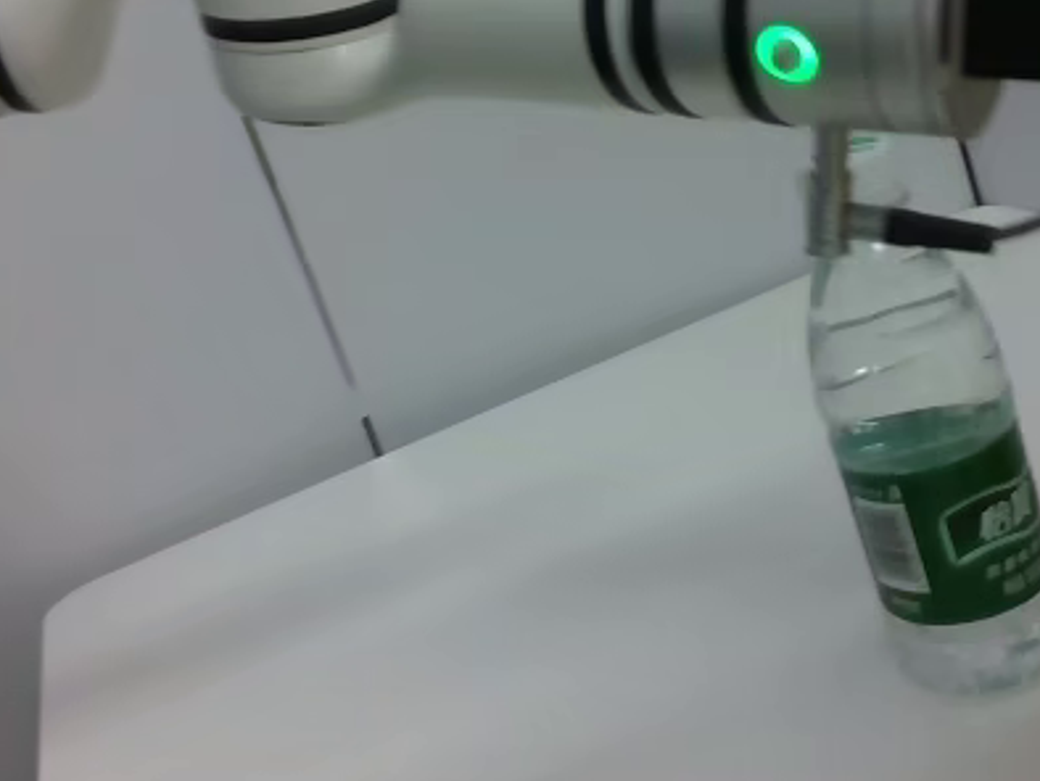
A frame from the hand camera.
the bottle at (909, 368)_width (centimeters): 5.6
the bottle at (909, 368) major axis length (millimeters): 146
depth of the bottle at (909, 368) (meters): 0.485
